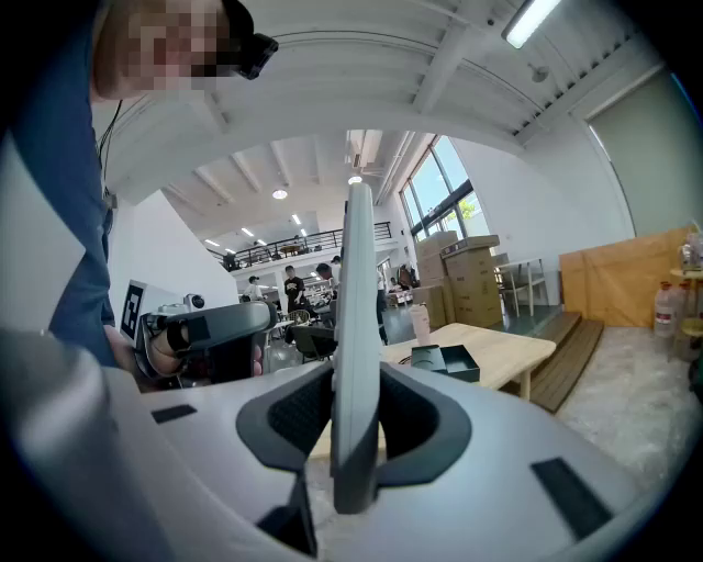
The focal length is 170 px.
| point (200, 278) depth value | 309 centimetres |
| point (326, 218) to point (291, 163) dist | 271 centimetres |
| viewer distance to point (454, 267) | 227 centimetres |
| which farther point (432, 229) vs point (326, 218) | point (326, 218) |
